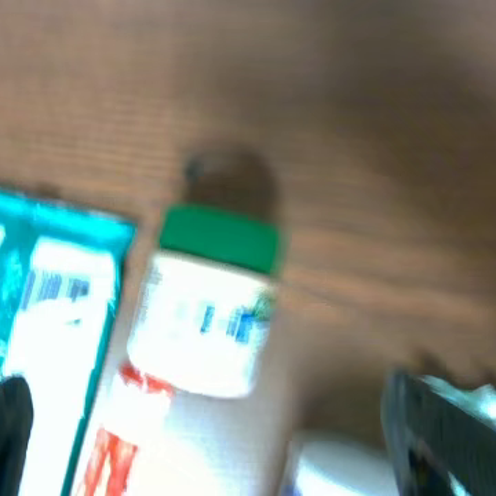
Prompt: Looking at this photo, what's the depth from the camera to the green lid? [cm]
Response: Approximately 23.2cm.

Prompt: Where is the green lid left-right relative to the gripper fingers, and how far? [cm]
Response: Right: 0.2cm.

